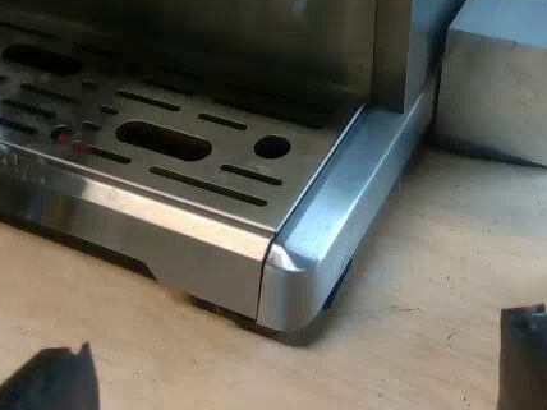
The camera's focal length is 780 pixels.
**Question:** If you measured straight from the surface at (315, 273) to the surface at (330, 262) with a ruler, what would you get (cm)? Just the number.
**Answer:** 1.2

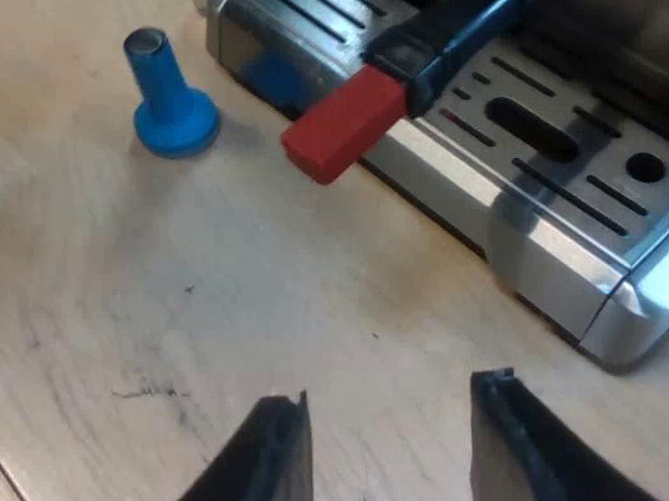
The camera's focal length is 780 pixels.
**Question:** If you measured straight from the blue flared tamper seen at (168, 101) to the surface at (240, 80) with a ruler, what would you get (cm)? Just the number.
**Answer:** 6.9

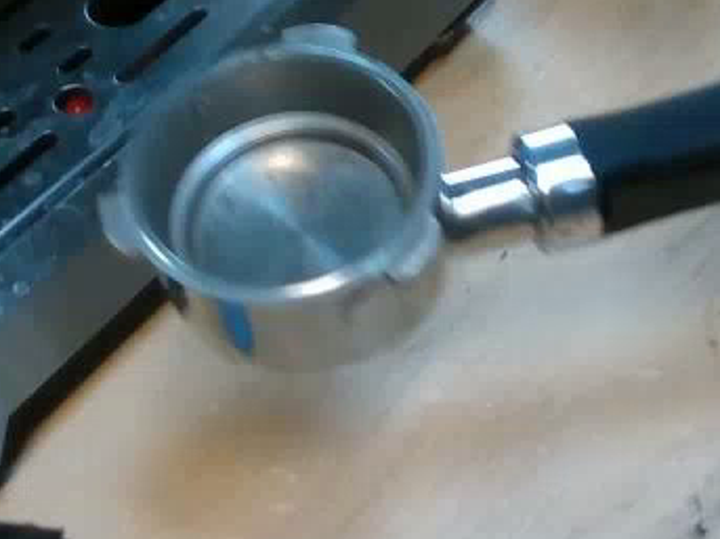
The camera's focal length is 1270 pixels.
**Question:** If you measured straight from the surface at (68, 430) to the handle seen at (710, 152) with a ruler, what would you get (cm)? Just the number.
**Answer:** 19.5

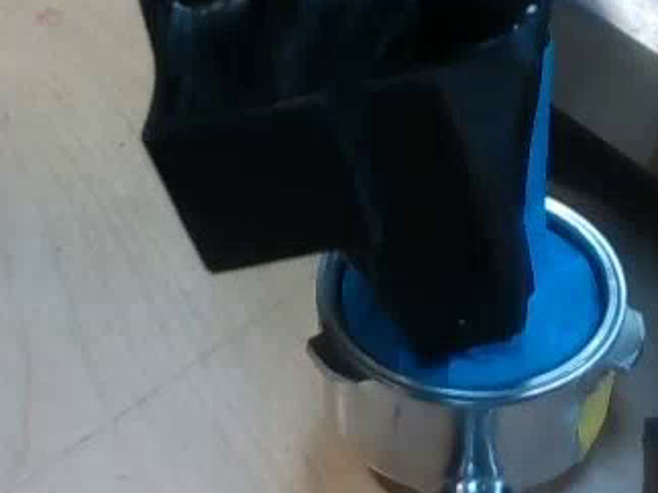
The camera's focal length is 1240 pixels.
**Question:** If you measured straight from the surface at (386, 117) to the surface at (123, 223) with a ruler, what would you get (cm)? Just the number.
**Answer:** 14.5

